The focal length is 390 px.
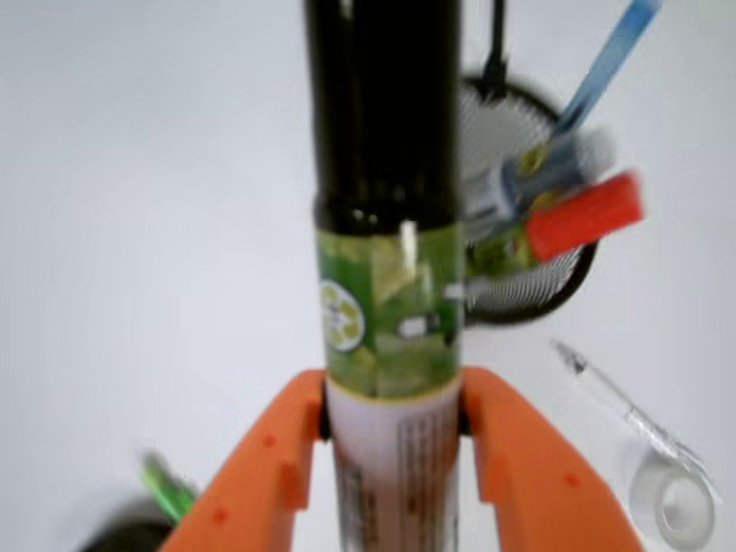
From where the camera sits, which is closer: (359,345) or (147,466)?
(359,345)

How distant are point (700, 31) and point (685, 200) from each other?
0.527ft

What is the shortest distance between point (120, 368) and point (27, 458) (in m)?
0.054

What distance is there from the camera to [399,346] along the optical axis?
74 mm

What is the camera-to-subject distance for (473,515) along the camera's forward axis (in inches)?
8.40

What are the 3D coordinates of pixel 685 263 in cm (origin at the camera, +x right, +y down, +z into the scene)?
(21.9, -1.4, 28.2)

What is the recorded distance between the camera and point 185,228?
21.3 centimetres

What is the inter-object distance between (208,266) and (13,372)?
0.100 metres

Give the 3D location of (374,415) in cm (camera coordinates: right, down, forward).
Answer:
(-0.1, 2.7, 7.8)

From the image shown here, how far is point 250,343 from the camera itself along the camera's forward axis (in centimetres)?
20.7

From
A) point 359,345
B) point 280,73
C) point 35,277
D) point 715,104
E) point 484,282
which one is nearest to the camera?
point 359,345

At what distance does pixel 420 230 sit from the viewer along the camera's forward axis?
69 millimetres

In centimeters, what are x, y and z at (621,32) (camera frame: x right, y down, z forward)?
(7.5, -7.8, 12.2)

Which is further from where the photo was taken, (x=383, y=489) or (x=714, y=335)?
(x=714, y=335)

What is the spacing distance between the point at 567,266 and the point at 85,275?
0.736ft

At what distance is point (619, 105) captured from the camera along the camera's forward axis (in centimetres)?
29.4

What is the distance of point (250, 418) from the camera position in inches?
7.85

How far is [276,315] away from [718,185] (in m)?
0.345

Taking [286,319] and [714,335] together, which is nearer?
[286,319]

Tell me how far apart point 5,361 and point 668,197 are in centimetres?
41.7

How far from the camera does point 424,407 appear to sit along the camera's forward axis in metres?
0.079

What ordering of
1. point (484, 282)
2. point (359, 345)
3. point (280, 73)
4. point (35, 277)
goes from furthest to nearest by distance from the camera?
point (280, 73) > point (35, 277) > point (484, 282) > point (359, 345)

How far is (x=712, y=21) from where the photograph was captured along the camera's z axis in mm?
325
